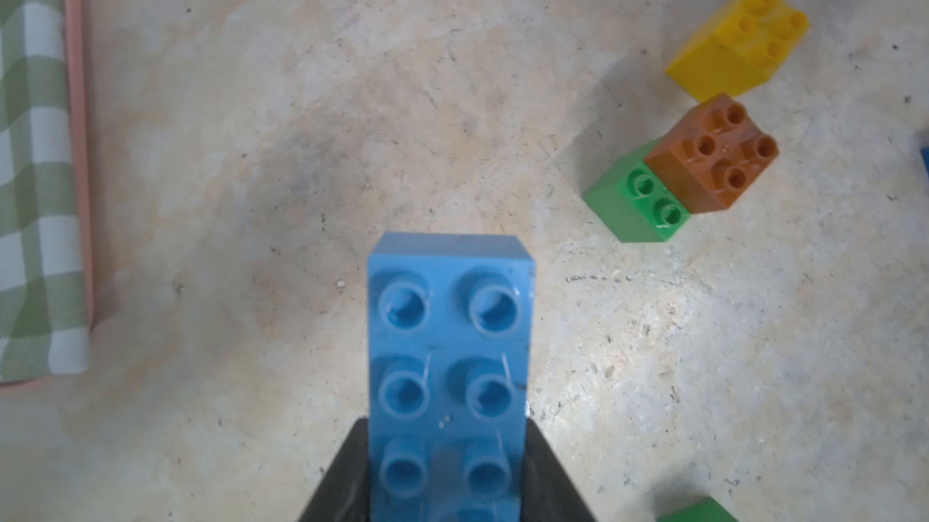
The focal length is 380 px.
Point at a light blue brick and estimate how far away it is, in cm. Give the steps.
Pixel: (451, 288)
Edges: (369, 382), (526, 382)
Apparent size = 526 - 369 = 157 px
Physical size ≈ 2.8 cm
Distance = focal length × physical size / apparent size = 380 × 2.8 / 157 = 6.8 cm
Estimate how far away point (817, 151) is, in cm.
20.1
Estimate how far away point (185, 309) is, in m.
0.191
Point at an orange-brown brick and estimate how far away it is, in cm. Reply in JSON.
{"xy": [715, 152], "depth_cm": 14.0}
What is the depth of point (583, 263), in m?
0.195
